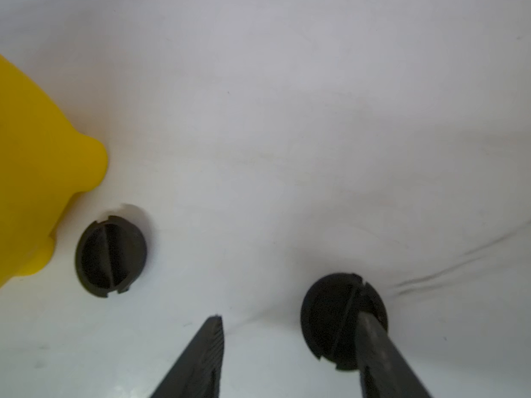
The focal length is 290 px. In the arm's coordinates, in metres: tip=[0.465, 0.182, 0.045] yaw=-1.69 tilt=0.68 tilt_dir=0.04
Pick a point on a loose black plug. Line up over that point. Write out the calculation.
Loose black plug: at (334, 318)
Spot straight below the gripper: (297, 314)
Offset right in the image ~ 0.016 m
Offset up in the image ~ 0.000 m
Image right, in the arm's axes = (cos(yaw), sin(yaw)) = (cos(-1.69), sin(-1.69)) = (-0.119, -0.993)
Image up, in the arm's axes = (-sin(yaw), cos(yaw)) = (0.993, -0.119)
Move = offset right * image right + offset up * image up = 0.016 * (-0.119, -0.993) + 0.000 * (0.993, -0.119) = (-0.002, -0.016) m
Goal = tip + move = (0.465, 0.182) + (-0.002, -0.016) = (0.463, 0.166) m
Length of the move = sqrt((-0.002)**2 + (-0.016)**2) = 0.016 m
Already lined up (within 0.02 m)? 0.016 < 0.02, so yes
